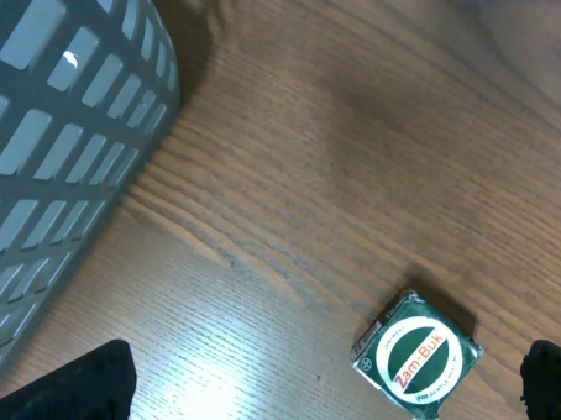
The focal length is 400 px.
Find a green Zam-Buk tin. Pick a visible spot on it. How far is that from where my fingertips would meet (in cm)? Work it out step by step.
Where the fingertips would meet: at (321, 365), depth ≈ 9.5 cm
Green Zam-Buk tin: at (414, 356), depth ≈ 26.1 cm
Ahead = object depth - fingertip depth = 26.1 - 9.5 = 16.6 cm
Right of the fingertips ≈ 5.9 cm
Down from the fingertips ≈ 5.3 cm
Distance = sqrt(ahead^2 + right^2 + down^2) = sqrt(16.6^2 + 5.9^2 + 5.3^2) = 18.4 cm
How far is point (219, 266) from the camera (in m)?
0.289
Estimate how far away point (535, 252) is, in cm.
29.2
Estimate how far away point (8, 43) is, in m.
0.114
